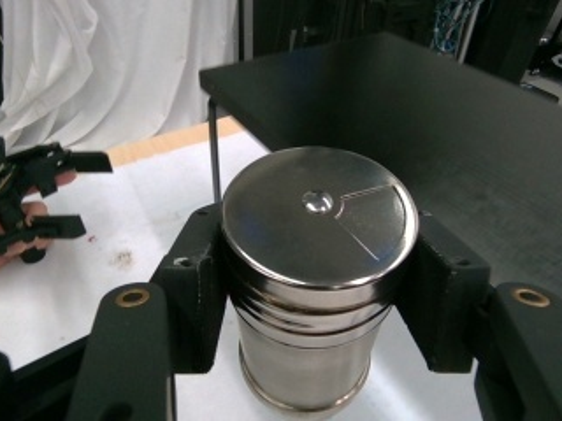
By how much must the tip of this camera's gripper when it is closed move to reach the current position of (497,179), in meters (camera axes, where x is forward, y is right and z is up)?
(0.089, 0.107, 0.022)

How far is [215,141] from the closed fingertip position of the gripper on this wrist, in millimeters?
217

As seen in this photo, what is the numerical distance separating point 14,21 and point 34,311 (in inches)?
57.15

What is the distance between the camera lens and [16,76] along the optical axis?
143.2cm

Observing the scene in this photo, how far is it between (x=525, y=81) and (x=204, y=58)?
7.003ft

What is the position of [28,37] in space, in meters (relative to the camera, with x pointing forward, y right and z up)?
(1.386, -0.940, 0.645)

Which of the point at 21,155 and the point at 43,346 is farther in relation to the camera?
the point at 21,155

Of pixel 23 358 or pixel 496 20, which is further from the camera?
pixel 496 20

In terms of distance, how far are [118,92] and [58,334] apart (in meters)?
1.534

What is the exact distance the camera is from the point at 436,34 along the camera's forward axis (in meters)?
1.986

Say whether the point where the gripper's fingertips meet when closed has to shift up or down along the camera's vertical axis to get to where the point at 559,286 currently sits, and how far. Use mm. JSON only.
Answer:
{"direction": "down", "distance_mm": 24}

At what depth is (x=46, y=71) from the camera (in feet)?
4.751

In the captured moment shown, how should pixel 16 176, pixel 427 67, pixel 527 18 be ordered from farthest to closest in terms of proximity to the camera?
pixel 527 18, pixel 16 176, pixel 427 67

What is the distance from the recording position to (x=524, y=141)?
0.761 ft

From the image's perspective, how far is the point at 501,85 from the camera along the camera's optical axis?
0.292 meters

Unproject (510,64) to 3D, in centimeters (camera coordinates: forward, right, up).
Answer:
(205.4, 122.4, 78.5)

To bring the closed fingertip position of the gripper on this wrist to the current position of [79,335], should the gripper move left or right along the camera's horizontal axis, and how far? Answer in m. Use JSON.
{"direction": "left", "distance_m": 0.196}

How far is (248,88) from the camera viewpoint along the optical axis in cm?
26.7

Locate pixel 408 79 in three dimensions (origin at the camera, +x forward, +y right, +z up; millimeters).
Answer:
(291, 96, 99)

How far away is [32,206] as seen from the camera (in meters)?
0.352

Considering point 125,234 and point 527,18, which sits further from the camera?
point 527,18

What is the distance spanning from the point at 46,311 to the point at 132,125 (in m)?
1.530

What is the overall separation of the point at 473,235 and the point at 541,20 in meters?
2.379

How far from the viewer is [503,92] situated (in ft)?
0.928

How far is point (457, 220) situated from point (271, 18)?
6.408ft

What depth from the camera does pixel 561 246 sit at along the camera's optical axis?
16.7 centimetres

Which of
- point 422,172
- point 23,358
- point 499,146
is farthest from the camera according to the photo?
point 23,358
